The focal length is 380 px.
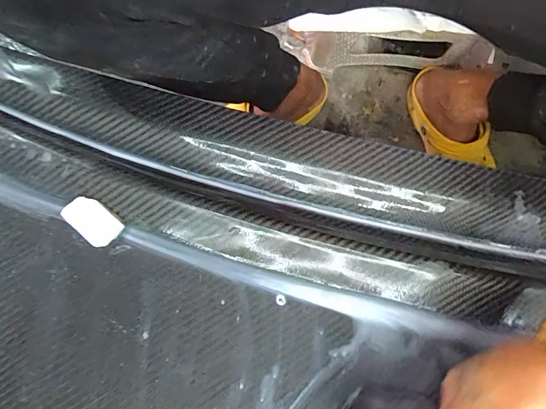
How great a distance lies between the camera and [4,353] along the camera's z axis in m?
0.301

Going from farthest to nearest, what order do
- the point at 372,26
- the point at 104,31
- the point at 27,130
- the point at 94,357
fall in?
the point at 372,26 → the point at 27,130 → the point at 94,357 → the point at 104,31

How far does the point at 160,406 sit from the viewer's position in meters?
0.287

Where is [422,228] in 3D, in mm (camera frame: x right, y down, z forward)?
(138, 23, 348)

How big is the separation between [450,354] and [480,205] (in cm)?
13.4

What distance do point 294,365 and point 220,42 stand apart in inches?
11.45

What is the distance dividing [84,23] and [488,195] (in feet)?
1.158

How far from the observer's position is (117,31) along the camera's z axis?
26.8 centimetres

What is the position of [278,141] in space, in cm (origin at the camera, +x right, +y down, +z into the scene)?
(0.5, -5.7, 34.1)

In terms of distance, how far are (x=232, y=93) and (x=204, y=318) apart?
26.0 cm

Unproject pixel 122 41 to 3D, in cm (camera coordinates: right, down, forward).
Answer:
(-11.0, -12.0, 27.7)

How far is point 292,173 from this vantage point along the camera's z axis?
343 millimetres

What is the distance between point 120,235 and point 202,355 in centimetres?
12.1

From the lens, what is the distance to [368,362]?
0.307m

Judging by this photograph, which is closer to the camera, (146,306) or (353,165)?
(146,306)

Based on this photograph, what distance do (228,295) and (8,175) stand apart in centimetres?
21.6

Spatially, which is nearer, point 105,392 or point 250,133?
point 105,392

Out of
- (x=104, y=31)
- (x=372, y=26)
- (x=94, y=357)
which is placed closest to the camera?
(x=104, y=31)

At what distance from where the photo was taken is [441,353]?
313 millimetres

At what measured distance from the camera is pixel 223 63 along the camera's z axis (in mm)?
369

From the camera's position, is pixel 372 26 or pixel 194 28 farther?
pixel 372 26

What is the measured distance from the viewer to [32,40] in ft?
0.828

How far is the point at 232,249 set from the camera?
31.7cm
